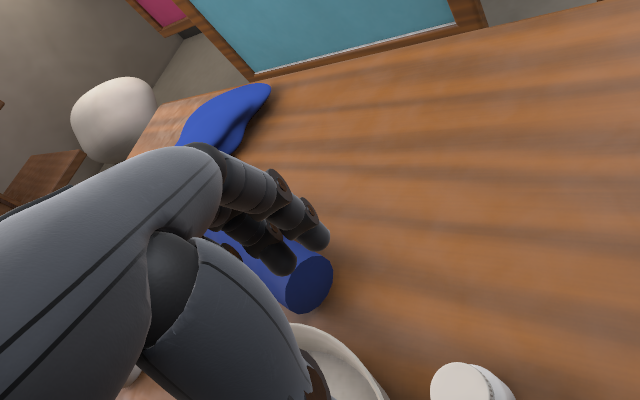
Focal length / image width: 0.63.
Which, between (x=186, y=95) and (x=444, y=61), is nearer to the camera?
(x=444, y=61)

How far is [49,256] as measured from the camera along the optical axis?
6.3cm

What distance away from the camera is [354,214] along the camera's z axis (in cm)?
44.4

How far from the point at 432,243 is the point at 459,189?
0.06 m

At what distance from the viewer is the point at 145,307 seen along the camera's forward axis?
7.4 cm

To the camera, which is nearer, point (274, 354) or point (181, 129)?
point (274, 354)

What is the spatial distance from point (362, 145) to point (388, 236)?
0.14m

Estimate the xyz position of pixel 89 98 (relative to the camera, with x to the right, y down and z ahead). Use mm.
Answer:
(-1481, -652, 2629)

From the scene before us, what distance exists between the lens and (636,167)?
1.019 feet

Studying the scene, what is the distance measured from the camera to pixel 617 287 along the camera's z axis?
27.8 centimetres

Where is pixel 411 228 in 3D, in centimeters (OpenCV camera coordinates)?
(8.8, 2.7, 39.4)

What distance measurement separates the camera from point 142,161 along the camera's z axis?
0.341 feet

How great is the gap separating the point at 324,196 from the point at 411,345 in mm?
205

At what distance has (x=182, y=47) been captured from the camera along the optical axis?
3622mm

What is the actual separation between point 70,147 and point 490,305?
11.105 feet

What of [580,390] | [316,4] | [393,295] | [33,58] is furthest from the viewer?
[33,58]

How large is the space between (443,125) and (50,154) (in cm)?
237.6

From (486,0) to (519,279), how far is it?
173.4 centimetres

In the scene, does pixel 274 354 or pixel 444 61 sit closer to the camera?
pixel 274 354

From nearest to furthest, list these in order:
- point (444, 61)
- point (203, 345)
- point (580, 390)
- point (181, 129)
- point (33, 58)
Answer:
point (203, 345), point (580, 390), point (444, 61), point (181, 129), point (33, 58)

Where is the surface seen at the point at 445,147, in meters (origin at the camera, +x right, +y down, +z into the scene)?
(0.129, -0.054, 0.422)

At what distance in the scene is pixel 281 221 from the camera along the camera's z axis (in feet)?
0.60

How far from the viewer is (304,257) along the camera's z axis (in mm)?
379
